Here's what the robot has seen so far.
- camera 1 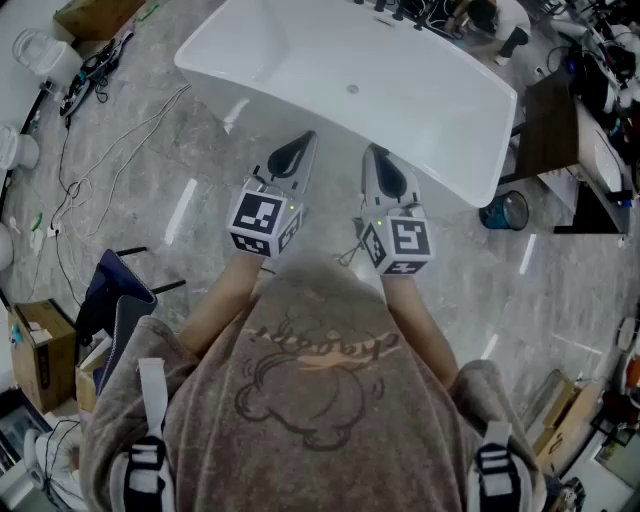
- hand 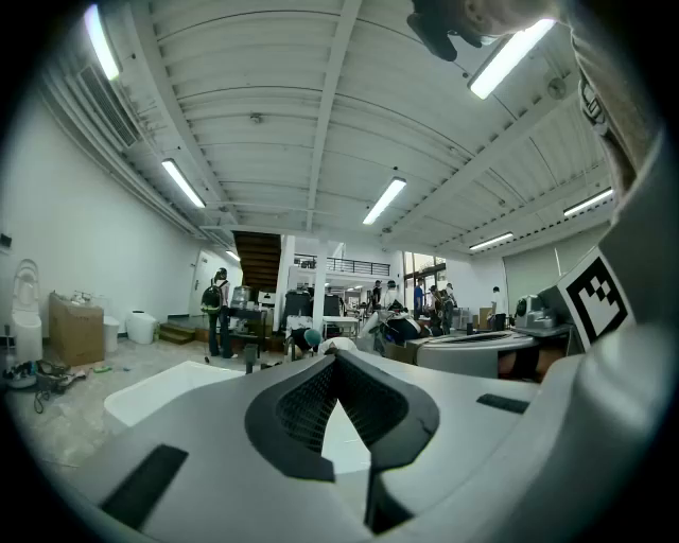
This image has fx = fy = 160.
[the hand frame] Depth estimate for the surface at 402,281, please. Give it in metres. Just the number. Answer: 4.96
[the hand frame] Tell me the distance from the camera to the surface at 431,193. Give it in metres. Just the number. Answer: 2.26
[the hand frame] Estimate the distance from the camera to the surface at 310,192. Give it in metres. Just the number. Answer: 2.28
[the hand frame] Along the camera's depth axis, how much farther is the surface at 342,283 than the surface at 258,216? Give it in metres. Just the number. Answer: 1.90
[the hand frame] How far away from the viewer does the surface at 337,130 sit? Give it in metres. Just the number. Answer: 1.41
